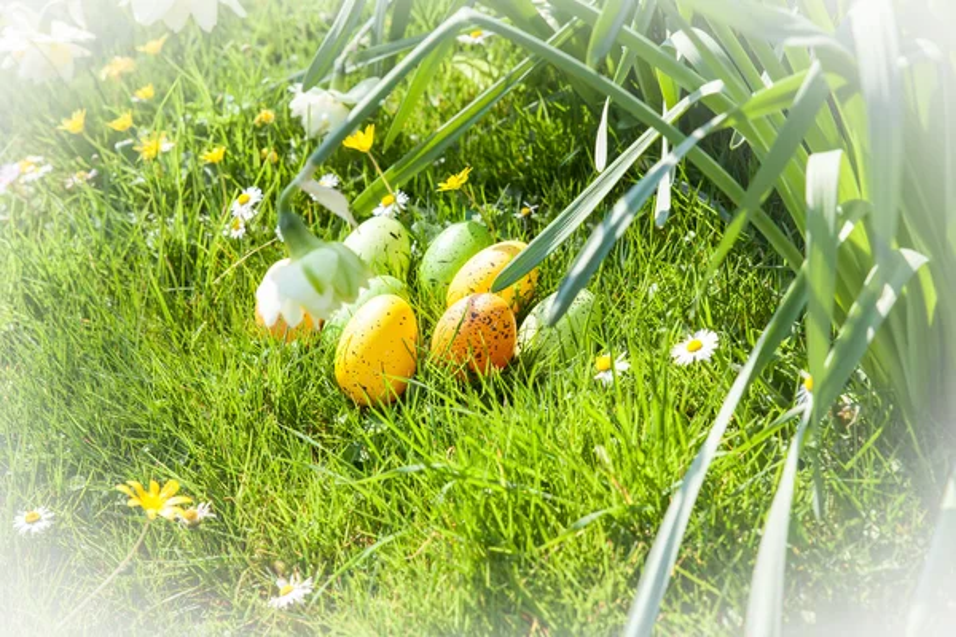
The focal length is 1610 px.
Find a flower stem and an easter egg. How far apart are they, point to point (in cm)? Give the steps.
Flower stem: at (109, 577), depth ≈ 68.0 cm
Easter egg: at (376, 351), depth ≈ 73.3 cm
Offset across the image ≈ 14.5 cm
Depth offset = 73.3 - 68.0 = 5.3 cm
Total distance = sqrt(offset across the image^2 + depth offset^2) = sqrt(14.5^2 + 5.3^2) = 15.4 cm
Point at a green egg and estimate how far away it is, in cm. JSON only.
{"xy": [560, 332], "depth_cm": 74.3}
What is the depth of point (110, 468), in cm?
75.4
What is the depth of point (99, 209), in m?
0.93
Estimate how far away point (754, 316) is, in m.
0.74
